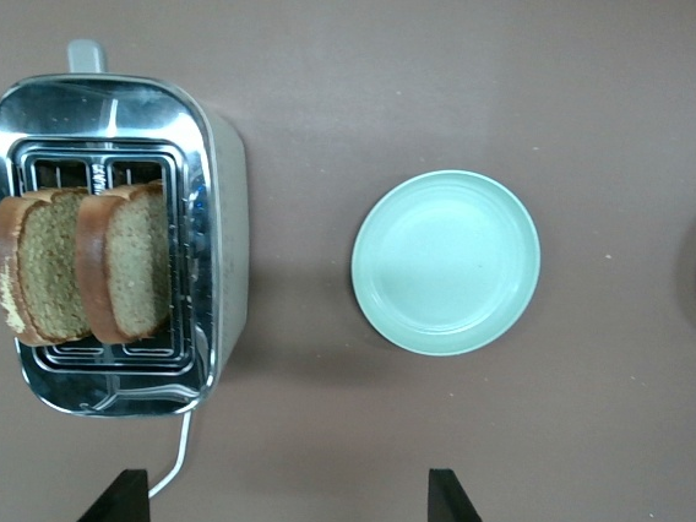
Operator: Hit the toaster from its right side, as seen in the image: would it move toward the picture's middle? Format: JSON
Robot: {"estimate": "no"}
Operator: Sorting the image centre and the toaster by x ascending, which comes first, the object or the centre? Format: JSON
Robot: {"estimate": "the object"}
